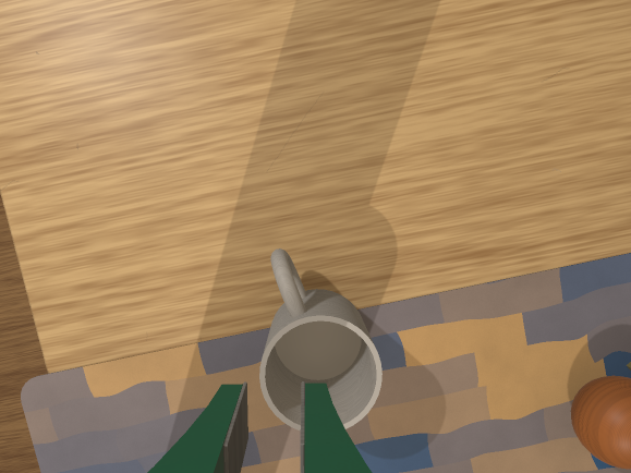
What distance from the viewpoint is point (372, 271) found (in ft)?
1.086

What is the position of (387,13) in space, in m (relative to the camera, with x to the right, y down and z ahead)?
(0.047, -0.145, 0.318)

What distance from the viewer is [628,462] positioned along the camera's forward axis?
291mm

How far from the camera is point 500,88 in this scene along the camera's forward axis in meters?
0.323

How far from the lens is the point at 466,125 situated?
325 millimetres

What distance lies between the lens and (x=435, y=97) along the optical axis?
0.323m

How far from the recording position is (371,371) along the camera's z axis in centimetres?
27.8

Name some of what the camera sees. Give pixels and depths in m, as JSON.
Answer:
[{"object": "mug", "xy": [317, 350], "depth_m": 0.329}, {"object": "ball", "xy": [617, 421], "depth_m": 0.290}]

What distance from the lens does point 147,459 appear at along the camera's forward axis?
338 millimetres

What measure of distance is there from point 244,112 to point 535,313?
0.792 ft

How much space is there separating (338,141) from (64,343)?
235 millimetres

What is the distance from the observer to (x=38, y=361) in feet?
3.144

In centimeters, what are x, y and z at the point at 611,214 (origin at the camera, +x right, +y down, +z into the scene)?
(20.2, -1.5, 33.1)

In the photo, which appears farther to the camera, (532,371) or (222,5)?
(532,371)

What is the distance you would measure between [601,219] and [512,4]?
155mm

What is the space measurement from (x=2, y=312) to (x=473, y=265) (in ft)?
3.176
